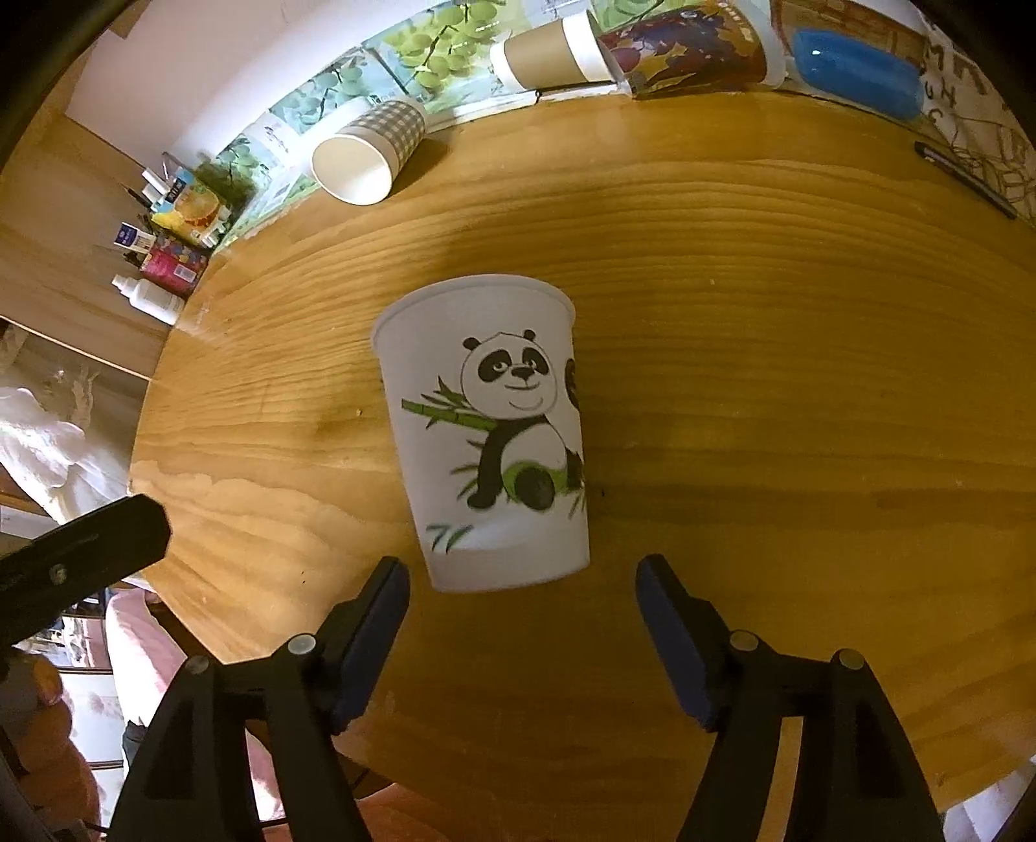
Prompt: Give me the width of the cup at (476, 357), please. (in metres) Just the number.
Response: 0.055

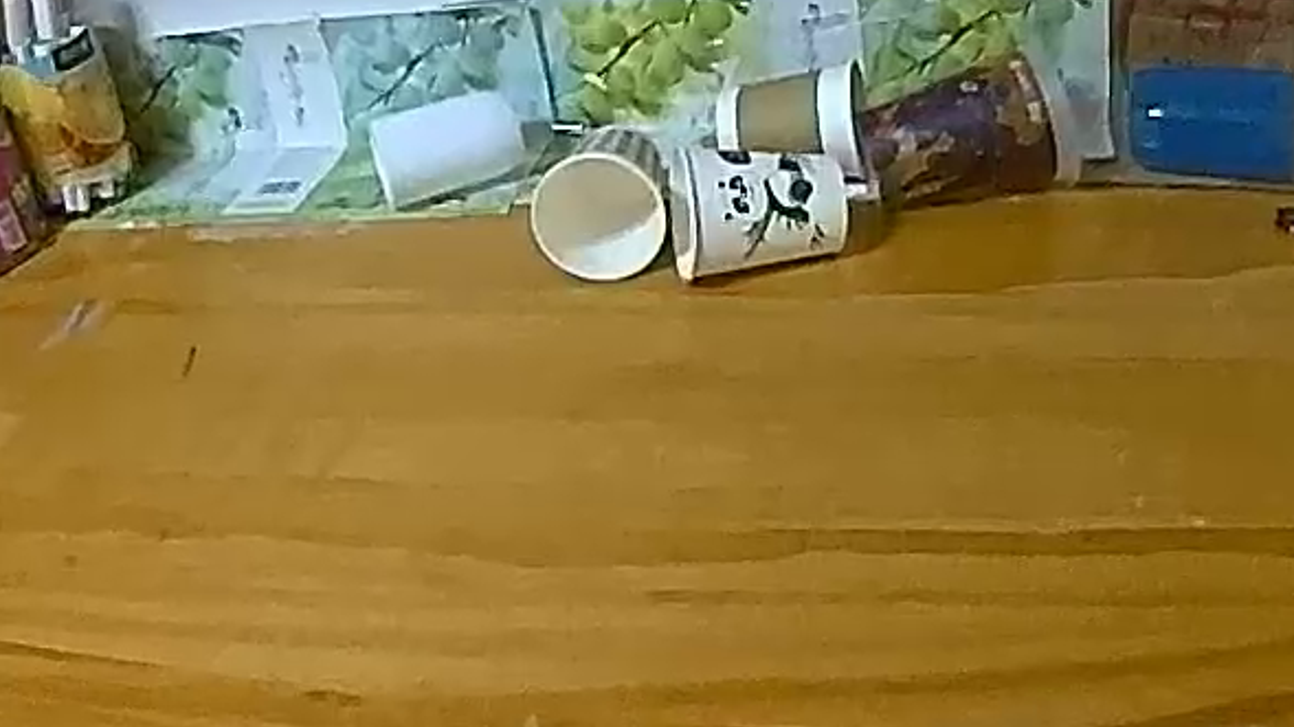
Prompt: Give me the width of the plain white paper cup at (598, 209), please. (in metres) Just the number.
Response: 0.078

